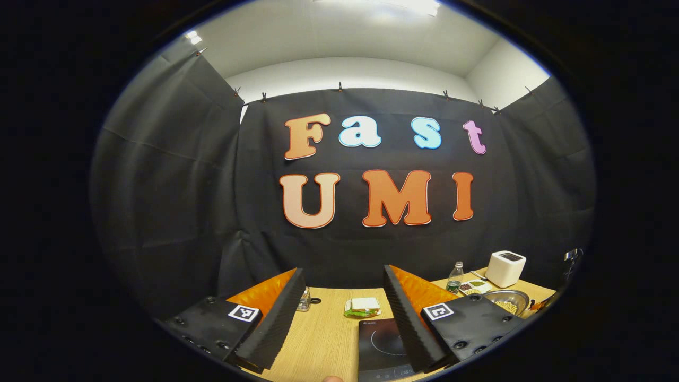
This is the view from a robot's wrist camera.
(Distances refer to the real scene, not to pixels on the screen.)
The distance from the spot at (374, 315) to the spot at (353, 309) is 8.6 cm.
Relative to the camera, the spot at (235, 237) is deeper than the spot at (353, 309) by 26.1 cm.
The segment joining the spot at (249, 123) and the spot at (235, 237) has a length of 81.6 cm.
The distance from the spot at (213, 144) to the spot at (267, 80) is 102.7 cm.
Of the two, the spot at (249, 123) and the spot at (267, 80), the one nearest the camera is the spot at (249, 123).
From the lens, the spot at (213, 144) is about 65.2 cm away.
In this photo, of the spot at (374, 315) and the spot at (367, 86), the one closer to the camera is the spot at (374, 315).
